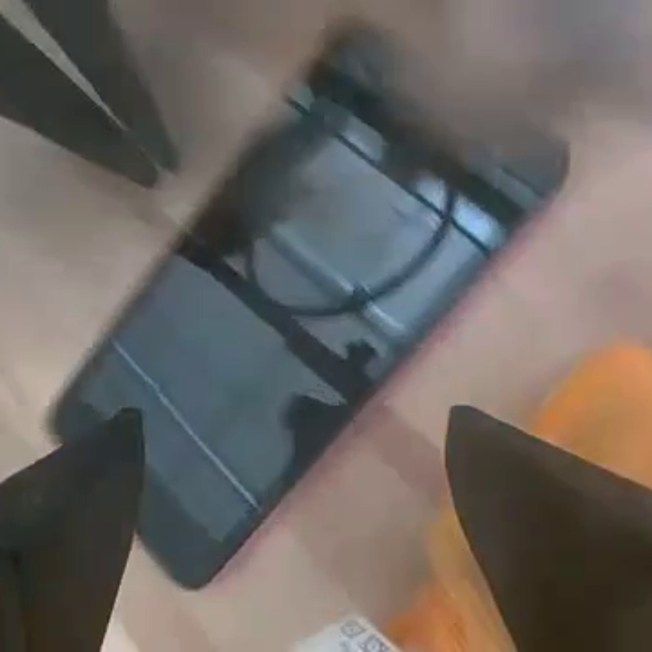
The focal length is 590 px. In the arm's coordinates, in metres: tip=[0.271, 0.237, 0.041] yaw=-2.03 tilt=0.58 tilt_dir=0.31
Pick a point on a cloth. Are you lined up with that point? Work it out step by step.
Cloth: at (636, 435)
Spot straight below the gripper: (358, 407)
Error right in the picture ~ 0.062 m
Error up in the picture ~ -0.004 m
Picture right, in the arm's axes = (cos(yaw), sin(yaw)) = (cos(-2.03), sin(-2.03)) = (-0.443, -0.896)
Picture up, in the arm's axes = (-sin(yaw), cos(yaw)) = (0.896, -0.443)
Move = error right * picture right + error up * picture up = 0.062 * (-0.443, -0.896) + (-0.004) * (0.896, -0.443) = (-0.031, -0.054) m
New position = tip + move = (0.271, 0.237) + (-0.031, -0.054) = (0.240, 0.183) m
Length of the move = sqrt((-0.031)**2 + (-0.054)**2) = 0.062 m
Lined up (within 0.02 m)? 0.062 >= 0.02, so no
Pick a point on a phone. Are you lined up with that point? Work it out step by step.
Phone: at (292, 326)
Spot straight below the gripper: (358, 407)
Error right in the picture ~ -0.018 m
Error up in the picture ~ 0.021 m
Picture right, in the arm's axes = (cos(yaw), sin(yaw)) = (cos(-2.03), sin(-2.03)) = (-0.443, -0.896)
Picture up, in the arm's axes = (-sin(yaw), cos(yaw)) = (0.896, -0.443)
Move = error right * picture right + error up * picture up = -0.018 * (-0.443, -0.896) + 0.021 * (0.896, -0.443) = (0.027, 0.007) m
New position = tip + move = (0.271, 0.237) + (0.027, 0.007) = (0.298, 0.244) m
Length of the move = sqrt(0.027**2 + 0.007**2) = 0.028 m
Lined up (within 0.02 m)? 0.028 >= 0.02, so no
